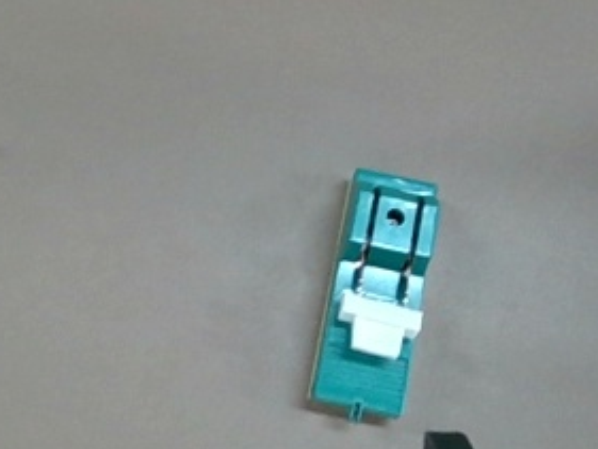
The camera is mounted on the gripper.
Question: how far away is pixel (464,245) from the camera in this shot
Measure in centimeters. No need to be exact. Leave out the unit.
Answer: 44

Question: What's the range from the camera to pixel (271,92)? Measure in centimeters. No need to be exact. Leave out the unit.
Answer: 46

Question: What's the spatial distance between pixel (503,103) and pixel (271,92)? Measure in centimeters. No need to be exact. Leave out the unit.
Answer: 13

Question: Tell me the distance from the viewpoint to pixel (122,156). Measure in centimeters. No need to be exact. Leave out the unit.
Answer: 44

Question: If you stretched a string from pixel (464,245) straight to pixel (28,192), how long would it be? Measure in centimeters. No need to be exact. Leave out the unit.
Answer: 23

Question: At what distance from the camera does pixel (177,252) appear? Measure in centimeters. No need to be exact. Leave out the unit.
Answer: 43

